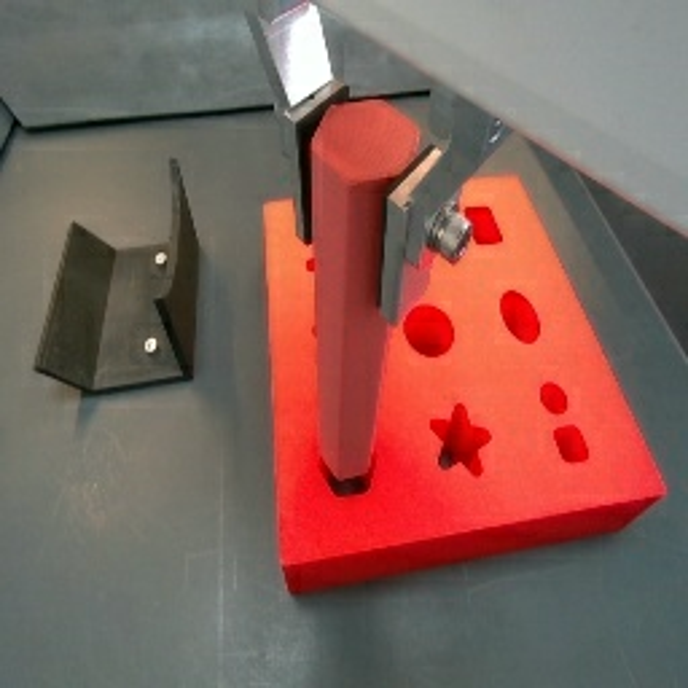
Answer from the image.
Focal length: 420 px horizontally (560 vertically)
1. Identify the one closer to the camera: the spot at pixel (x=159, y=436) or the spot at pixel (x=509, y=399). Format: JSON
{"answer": "spot at pixel (x=509, y=399)"}
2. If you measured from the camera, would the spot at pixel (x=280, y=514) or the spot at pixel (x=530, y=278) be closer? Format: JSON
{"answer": "spot at pixel (x=280, y=514)"}
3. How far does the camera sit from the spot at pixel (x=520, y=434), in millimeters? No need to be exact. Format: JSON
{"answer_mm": 262}
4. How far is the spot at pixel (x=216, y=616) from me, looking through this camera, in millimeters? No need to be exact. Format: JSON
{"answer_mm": 260}
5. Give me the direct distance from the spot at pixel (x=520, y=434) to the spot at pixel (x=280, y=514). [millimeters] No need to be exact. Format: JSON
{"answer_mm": 152}
